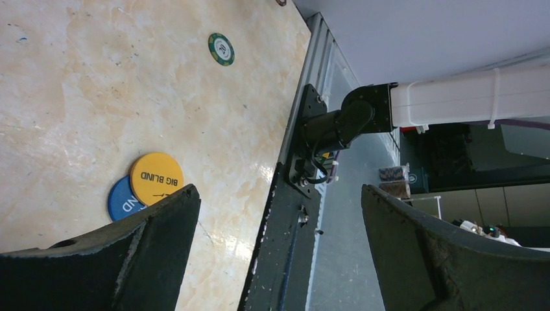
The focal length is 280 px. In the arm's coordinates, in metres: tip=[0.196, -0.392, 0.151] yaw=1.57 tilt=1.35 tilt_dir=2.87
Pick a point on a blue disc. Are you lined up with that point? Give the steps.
Blue disc: at (124, 204)
Spot straight below the gripper: (150, 215)
Offset right in the image ≈ -0.024 m
Offset up in the image ≈ 0.005 m
Image right, in the arm's axes = (cos(yaw), sin(yaw)) = (cos(1.57), sin(1.57)) = (0.001, 1.000)
Image up, in the arm's axes = (-sin(yaw), cos(yaw)) = (-1.000, 0.001)
Move = offset right × image right + offset up × image up = -0.024 × (0.001, 1.000) + 0.005 × (-1.000, 0.001) = (-0.005, -0.024) m
New position = tip + move = (0.196, -0.392) + (-0.005, -0.024) = (0.191, -0.416) m
Length of the move = √((-0.005)² + (-0.024)²) = 0.025 m
Lined up (within 0.02 m)? 0.025 ≥ 0.02, so no
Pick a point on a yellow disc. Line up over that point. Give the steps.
Yellow disc: at (155, 174)
Spot straight below the gripper: (150, 215)
Offset right in the image ≈ -0.006 m
Offset up in the image ≈ 0.032 m
Image right, in the arm's axes = (cos(yaw), sin(yaw)) = (cos(1.57), sin(1.57)) = (0.001, 1.000)
Image up, in the arm's axes = (-sin(yaw), cos(yaw)) = (-1.000, 0.001)
Move = offset right × image right + offset up × image up = -0.006 × (0.001, 1.000) + 0.032 × (-1.000, 0.001) = (-0.032, -0.006) m
New position = tip + move = (0.196, -0.392) + (-0.032, -0.006) = (0.164, -0.398) m
Length of the move = √((-0.032)² + (-0.006)²) = 0.033 m
Already lined up (within 0.02 m)? 0.033 ≥ 0.02, so no
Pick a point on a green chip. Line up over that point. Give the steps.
Green chip: at (220, 46)
Spot straight below the gripper: (150, 215)
Offset right in the image ≈ 0.050 m
Offset up in the image ≈ 0.206 m
Image right, in the arm's axes = (cos(yaw), sin(yaw)) = (cos(1.57), sin(1.57)) = (0.001, 1.000)
Image up, in the arm's axes = (-sin(yaw), cos(yaw)) = (-1.000, 0.001)
Move = offset right × image right + offset up × image up = 0.050 × (0.001, 1.000) + 0.206 × (-1.000, 0.001) = (-0.206, 0.050) m
New position = tip + move = (0.196, -0.392) + (-0.206, 0.050) = (-0.010, -0.342) m
Length of the move = √((-0.206)² + 0.050²) = 0.212 m
Already lined up (within 0.02 m)? 0.212 ≥ 0.02, so no
